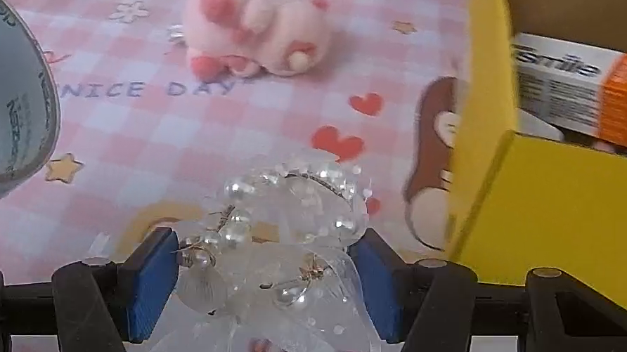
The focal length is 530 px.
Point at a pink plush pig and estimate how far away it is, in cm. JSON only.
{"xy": [245, 26], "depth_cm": 34.7}
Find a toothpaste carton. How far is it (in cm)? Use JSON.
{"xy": [624, 99], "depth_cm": 26.5}
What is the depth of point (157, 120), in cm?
35.6
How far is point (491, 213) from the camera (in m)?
0.207
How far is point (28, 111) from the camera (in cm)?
17.0
